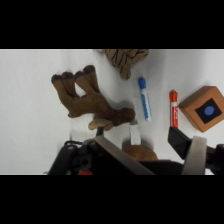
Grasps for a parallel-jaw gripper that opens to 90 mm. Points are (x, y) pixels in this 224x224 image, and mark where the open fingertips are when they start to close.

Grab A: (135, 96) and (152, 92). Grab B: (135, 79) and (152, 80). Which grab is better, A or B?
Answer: A

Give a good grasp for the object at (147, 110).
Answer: [[137, 101], [151, 98]]

